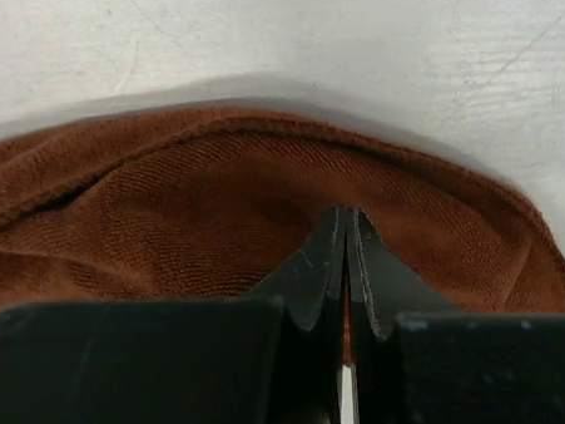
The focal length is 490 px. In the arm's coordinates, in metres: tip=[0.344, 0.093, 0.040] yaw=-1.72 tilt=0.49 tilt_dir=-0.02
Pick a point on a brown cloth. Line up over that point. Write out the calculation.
Brown cloth: at (183, 202)
Going straight down, the gripper lands at: (350, 191)
Error right in the image ≈ -0.055 m
Error up in the image ≈ -0.002 m
Image right, in the arm's axes = (cos(yaw), sin(yaw)) = (cos(-1.72), sin(-1.72)) = (-0.149, -0.989)
Image up, in the arm's axes = (-sin(yaw), cos(yaw)) = (0.989, -0.149)
Move = error right * image right + error up * image up = -0.055 * (-0.149, -0.989) + (-0.002) * (0.989, -0.149) = (0.006, 0.055) m
Target = tip + move = (0.344, 0.093) + (0.006, 0.055) = (0.350, 0.148) m
Distance to move = sqrt(0.006^2 + 0.055^2) = 0.055 m
Lined up to begin with (within 0.02 m)? 0.055 >= 0.02, so no
